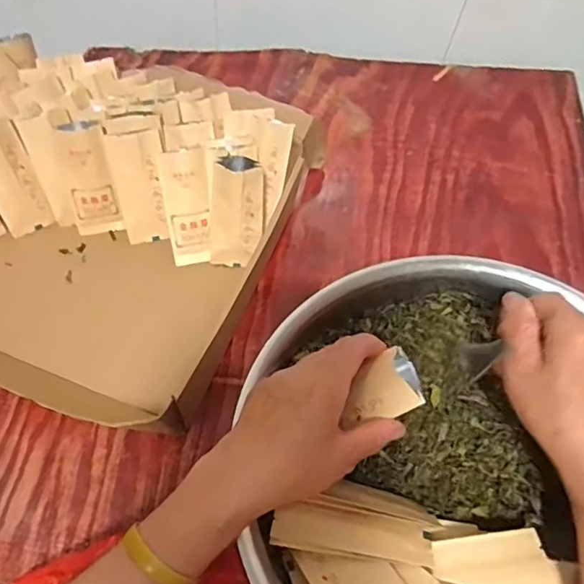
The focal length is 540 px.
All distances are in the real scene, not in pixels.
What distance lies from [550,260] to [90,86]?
490mm

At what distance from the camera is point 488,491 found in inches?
15.77

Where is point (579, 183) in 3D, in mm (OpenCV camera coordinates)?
(306, -113, 629)

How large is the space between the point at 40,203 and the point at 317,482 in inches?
15.91

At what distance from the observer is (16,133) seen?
1.677 ft

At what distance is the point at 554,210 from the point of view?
24.05 inches

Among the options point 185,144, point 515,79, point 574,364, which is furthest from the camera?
point 515,79

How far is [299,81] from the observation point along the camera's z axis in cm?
68.2

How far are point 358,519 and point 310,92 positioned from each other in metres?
0.49

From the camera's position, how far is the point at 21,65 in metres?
0.55

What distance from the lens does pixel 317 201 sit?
0.61 metres

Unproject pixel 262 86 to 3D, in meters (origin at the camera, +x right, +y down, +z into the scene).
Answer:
(-0.039, -0.243, 0.678)

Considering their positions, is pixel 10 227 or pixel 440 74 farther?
pixel 440 74

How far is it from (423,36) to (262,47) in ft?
0.65

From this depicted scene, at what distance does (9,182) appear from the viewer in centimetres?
52.8

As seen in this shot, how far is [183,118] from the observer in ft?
1.75

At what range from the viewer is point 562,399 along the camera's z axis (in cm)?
33.8

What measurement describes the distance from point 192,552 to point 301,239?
34.9 centimetres

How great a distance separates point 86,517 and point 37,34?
650mm

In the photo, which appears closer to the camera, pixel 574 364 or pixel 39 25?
pixel 574 364

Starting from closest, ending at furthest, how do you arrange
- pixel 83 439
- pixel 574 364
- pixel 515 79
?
1. pixel 574 364
2. pixel 83 439
3. pixel 515 79

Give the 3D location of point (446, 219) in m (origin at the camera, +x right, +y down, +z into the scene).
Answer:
(0.160, -0.074, 0.602)

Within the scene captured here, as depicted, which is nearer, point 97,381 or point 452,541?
point 452,541
